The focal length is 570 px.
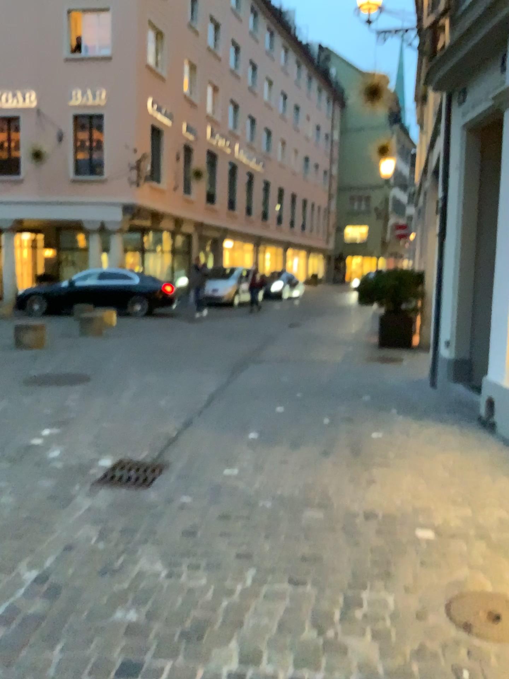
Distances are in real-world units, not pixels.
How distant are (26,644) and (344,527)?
1.57 meters

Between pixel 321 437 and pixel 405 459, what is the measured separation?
0.76 m

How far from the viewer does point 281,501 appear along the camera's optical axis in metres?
3.28

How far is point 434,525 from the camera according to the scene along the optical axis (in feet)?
9.70

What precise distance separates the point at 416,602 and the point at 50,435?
3159 mm

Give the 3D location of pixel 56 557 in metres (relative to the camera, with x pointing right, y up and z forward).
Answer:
(-0.91, -1.03, 2.62)

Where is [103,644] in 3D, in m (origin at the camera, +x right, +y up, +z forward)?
(-0.52, -1.08, 1.97)

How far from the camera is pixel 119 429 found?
15.5 feet

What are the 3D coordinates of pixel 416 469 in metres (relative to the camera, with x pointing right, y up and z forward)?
(1.09, -0.92, 3.80)

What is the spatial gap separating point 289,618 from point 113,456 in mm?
2257

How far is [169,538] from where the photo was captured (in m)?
2.83

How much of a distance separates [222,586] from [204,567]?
0.19 m

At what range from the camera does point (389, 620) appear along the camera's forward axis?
6.97 feet

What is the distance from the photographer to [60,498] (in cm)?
329

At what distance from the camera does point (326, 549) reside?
106 inches

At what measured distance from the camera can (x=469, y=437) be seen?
4.53 meters

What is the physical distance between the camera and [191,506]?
3.22m
